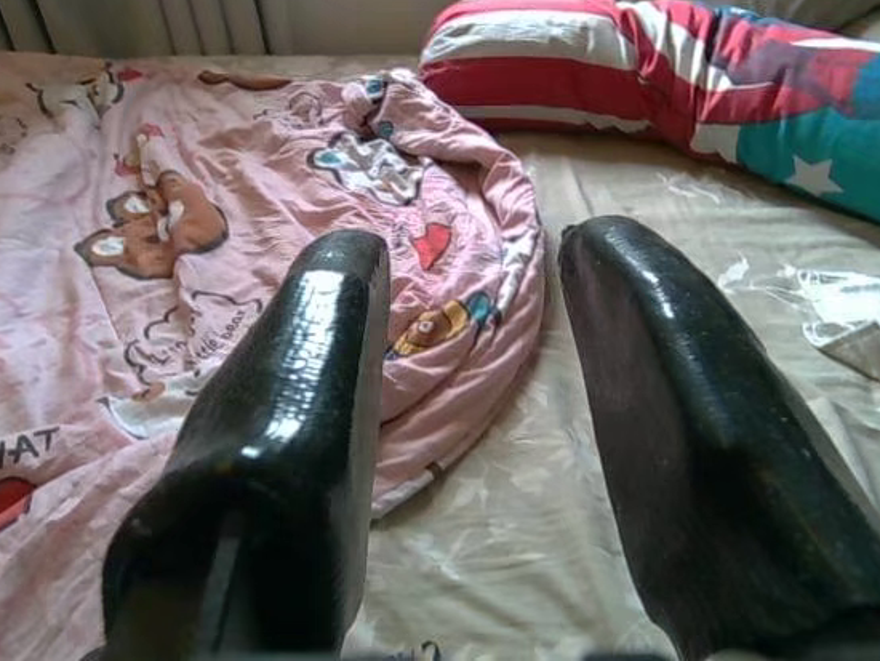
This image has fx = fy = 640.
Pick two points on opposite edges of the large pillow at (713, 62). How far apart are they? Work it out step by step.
Physical size ≈ 19.9 cm
Endpoints: (694, 154), (726, 8)
Size in the image = √((726 − 694)² + (154 − 8)²) = 149 px
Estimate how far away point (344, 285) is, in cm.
7.3
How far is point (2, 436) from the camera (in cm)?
48.1
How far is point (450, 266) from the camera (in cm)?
65.7
